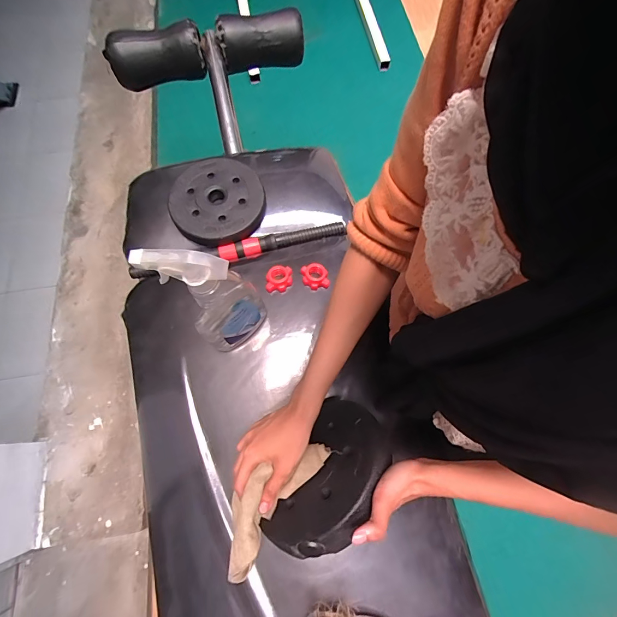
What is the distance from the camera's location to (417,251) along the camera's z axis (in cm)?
24.7

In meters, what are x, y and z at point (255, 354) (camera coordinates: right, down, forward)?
(-0.081, 0.070, 0.518)

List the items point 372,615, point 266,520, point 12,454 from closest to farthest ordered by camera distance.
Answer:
point 266,520, point 372,615, point 12,454

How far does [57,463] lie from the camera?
101.6 centimetres

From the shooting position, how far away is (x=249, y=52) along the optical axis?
894 millimetres

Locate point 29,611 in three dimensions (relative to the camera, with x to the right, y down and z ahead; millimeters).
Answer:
(-768, 834, 930)

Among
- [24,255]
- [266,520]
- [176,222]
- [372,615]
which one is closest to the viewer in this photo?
[266,520]

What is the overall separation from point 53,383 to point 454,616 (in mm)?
1216

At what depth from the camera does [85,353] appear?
1.107 metres

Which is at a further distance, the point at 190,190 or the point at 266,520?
the point at 190,190

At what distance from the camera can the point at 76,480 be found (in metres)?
1.002

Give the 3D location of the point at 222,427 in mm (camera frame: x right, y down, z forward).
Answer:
(-124, 172, 487)

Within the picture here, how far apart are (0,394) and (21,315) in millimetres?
317

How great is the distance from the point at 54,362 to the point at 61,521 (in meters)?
0.472

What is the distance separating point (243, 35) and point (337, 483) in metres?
1.038

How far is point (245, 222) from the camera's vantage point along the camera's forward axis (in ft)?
1.981

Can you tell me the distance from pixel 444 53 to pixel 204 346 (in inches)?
17.84

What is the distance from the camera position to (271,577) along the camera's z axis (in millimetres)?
447

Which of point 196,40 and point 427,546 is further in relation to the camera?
point 196,40

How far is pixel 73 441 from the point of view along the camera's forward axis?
3.415 feet

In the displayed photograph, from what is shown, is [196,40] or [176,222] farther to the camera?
[196,40]

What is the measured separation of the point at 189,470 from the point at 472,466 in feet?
1.284

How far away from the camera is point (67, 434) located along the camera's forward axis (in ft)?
3.432
